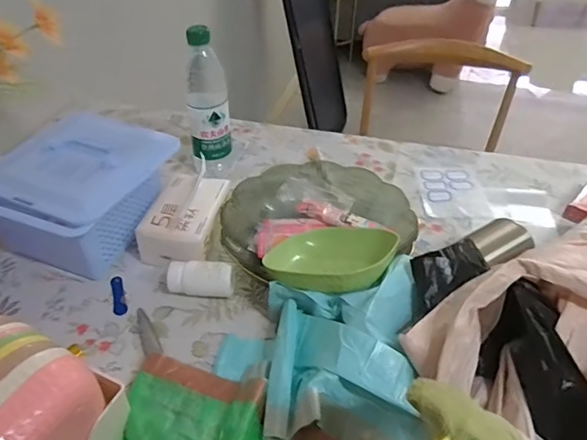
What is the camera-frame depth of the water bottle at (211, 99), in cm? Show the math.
Edge pixels: (199, 24), (214, 174)
Physical size across the line of sight ≈ 22.1 cm
Size in the image = sqrt((214 - 199)^2 + (174 - 24)^2) = 151 px
Focal length ≈ 470 px
Distance = focal length * physical size / size in the image = 470 * 22.1 / 151 = 68.8 cm
